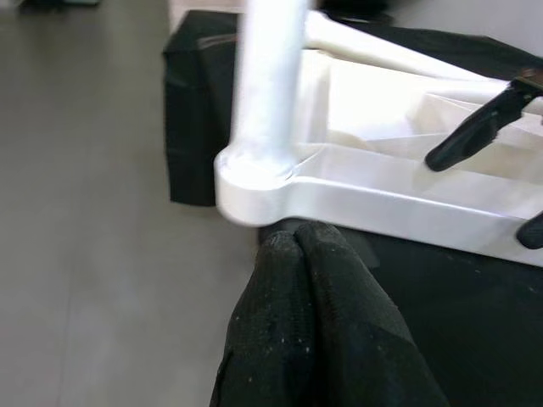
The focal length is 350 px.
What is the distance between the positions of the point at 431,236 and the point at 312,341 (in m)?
0.21

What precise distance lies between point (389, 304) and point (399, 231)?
0.640 feet

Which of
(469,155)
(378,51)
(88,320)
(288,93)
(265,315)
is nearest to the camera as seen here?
(265,315)

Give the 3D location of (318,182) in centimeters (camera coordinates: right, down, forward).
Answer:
(3.0, -1.4, 22.7)

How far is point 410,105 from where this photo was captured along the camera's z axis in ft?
1.29

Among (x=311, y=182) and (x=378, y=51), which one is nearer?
(x=311, y=182)

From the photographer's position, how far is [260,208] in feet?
0.74

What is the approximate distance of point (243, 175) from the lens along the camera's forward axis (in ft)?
0.72

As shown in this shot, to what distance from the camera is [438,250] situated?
25.0 centimetres

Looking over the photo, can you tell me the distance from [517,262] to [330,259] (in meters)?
0.25

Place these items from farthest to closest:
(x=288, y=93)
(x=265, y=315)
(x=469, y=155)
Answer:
(x=469, y=155) → (x=288, y=93) → (x=265, y=315)

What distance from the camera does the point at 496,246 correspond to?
0.811 ft

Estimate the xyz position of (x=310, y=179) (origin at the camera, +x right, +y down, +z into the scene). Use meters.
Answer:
(0.025, -0.016, 0.227)

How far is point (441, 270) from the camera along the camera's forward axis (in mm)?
239

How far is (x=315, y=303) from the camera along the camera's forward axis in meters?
0.07

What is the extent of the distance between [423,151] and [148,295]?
2.640 ft

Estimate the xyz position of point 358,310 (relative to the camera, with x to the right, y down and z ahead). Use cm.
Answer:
(1.5, 1.9, 6.0)

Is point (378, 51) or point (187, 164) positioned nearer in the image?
point (378, 51)

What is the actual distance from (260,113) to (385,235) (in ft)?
0.42

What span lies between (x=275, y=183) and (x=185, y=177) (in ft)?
2.49

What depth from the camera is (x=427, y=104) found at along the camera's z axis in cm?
38.6

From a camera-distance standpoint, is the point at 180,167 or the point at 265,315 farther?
the point at 180,167

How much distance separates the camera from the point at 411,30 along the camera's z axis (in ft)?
2.63
